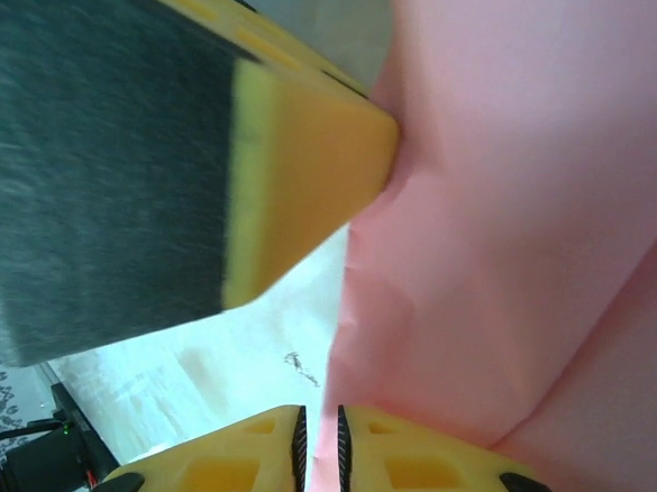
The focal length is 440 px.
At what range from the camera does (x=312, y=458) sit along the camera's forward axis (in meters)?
0.133

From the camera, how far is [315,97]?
56mm

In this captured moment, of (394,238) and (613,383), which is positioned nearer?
(613,383)

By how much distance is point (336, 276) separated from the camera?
0.105 meters

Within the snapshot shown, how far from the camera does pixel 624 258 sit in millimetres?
61

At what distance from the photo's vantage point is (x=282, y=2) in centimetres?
9.7

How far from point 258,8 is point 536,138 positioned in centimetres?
7.1

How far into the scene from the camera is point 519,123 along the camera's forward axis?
0.067 meters

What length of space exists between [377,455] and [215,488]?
0.092ft

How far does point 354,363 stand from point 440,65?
0.227 ft

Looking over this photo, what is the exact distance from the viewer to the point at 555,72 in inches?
2.45

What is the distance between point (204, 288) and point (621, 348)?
0.199ft

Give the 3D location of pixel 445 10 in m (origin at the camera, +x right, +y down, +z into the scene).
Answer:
(0.019, -0.037, 0.071)

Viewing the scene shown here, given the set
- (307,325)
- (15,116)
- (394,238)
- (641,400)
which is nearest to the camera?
(15,116)

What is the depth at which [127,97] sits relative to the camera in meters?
0.045

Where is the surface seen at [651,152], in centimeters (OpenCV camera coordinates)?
(4.1, -1.2, 5.6)

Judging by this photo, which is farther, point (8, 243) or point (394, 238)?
point (394, 238)

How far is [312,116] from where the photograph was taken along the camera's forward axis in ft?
0.188

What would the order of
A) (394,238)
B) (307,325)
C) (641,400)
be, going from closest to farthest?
1. (641,400)
2. (394,238)
3. (307,325)

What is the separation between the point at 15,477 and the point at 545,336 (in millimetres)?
477

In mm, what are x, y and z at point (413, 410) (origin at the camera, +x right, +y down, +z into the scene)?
(19, 37, 97)

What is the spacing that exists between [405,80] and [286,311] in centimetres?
7.0

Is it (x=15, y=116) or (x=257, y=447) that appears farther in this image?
(x=257, y=447)
